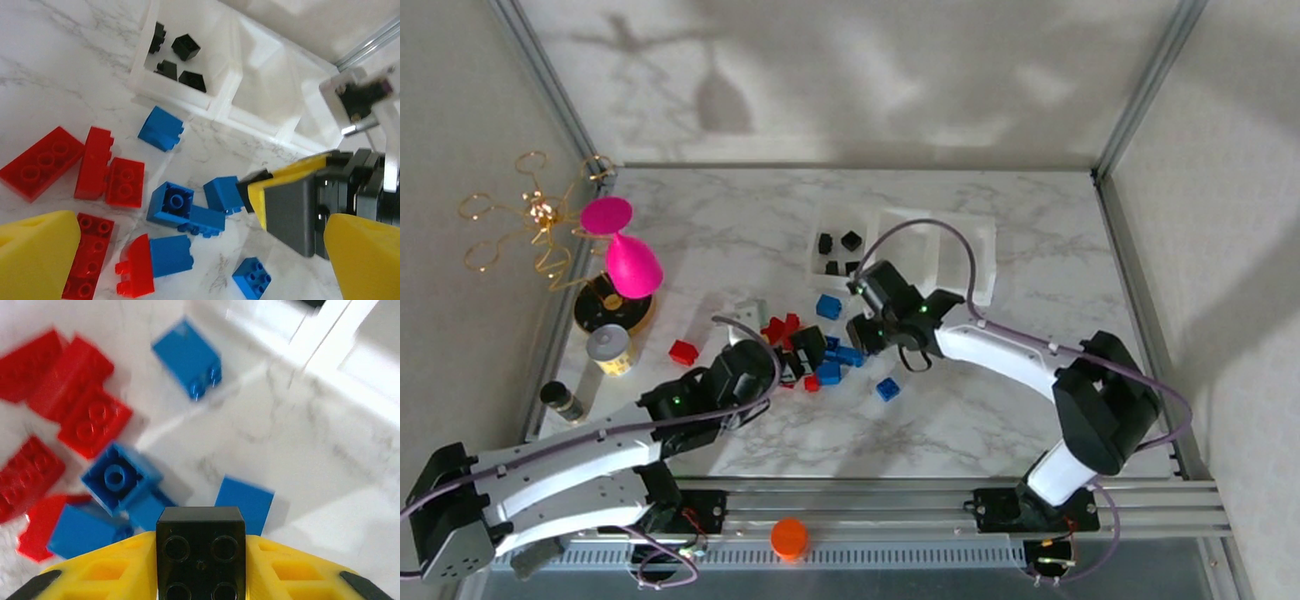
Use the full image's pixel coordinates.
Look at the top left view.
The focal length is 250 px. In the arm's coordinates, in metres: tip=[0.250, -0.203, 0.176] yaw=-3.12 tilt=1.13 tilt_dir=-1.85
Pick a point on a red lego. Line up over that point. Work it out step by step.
Red lego: pixel (41, 163)
Spot straight below the gripper: (103, 260)
Offset right in the image ≈ -0.072 m
Offset up in the image ≈ 0.069 m
Image right, in the arm's axes = (cos(yaw), sin(yaw)) = (cos(-3.12), sin(-3.12)) = (-1.000, -0.022)
Image up, in the arm's axes = (-sin(yaw), cos(yaw)) = (0.022, -1.000)
Move = offset right · image right + offset up · image up = -0.072 · (-1.000, -0.022) + 0.069 · (0.022, -1.000) = (0.074, -0.067) m
Target = tip + move = (0.250, -0.203) + (0.074, -0.067) = (0.324, -0.270) m
Length of the move = √(0.074² + (-0.067)²) = 0.100 m
Lined up to begin with (within 0.02 m)? 0.100 ≥ 0.02, so no
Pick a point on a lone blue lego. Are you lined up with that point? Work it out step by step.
Lone blue lego: pixel (253, 276)
Spot straight below the gripper: (103, 260)
Offset right in the image ≈ 0.155 m
Offset up in the image ≈ -0.007 m
Image right, in the arm's axes = (cos(yaw), sin(yaw)) = (cos(-3.12), sin(-3.12)) = (-1.000, -0.022)
Image up, in the arm's axes = (-sin(yaw), cos(yaw)) = (0.022, -1.000)
Move = offset right · image right + offset up · image up = 0.155 · (-1.000, -0.022) + (-0.007) · (0.022, -1.000) = (-0.155, 0.004) m
Target = tip + move = (0.250, -0.203) + (-0.155, 0.004) = (0.095, -0.199) m
Length of the move = √((-0.155)² + 0.004²) = 0.155 m
Lined up (within 0.02 m)? 0.155 ≥ 0.02, so no
